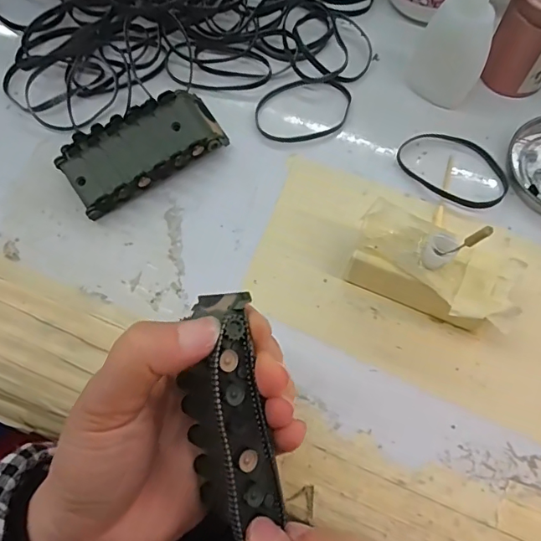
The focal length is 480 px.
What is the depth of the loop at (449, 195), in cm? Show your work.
Opposite edges: (401, 143), (505, 195)
Real span ≈ 7.4 cm
Apparent span = sqrt((505 - 401)^2 + (195 - 143)^2) = 116 px
Distance = focal length * real span / apparent span = 480 * 7.4 / 116 = 30.6 cm
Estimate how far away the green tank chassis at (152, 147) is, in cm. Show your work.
Opposite edges: (70, 184), (206, 107)
Real span ≈ 9.8 cm
Apparent span = sqrt((206 - 70)^2 + (184 - 107)^2) = 156 px
Distance = focal length * real span / apparent span = 480 * 9.8 / 156 = 30.2 cm
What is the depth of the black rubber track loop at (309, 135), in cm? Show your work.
Opposite edges: (254, 118), (351, 104)
Real span ≈ 6.6 cm
Apparent span = sqrt((351 - 254)^2 + (118 - 104)^2) = 98 px
Distance = focal length * real span / apparent span = 480 * 6.6 / 98 = 32.3 cm
